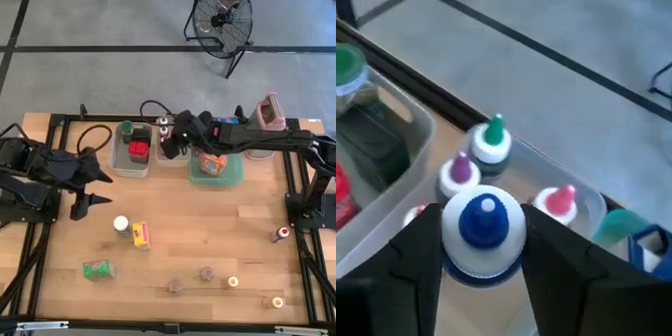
> checking depth order, the blue-capped bottle at column 482, row 232 or the surface at column 412, row 175 nearer the camera?
blue-capped bottle at column 482, row 232
> Let me know the depth of the surface at column 654, row 251. Use inches. Digits only.
7.4
> Guess how far the surface at column 640, row 49 is from the lens. Use inches. Digits only.
74.4
> How far does the camera sit from the surface at column 512, row 246 (inches)? Digits only.
3.6
> How far off is the surface at column 640, row 49 from the blue-capped bottle at column 482, row 232 (inches)? Digits only.
81.8
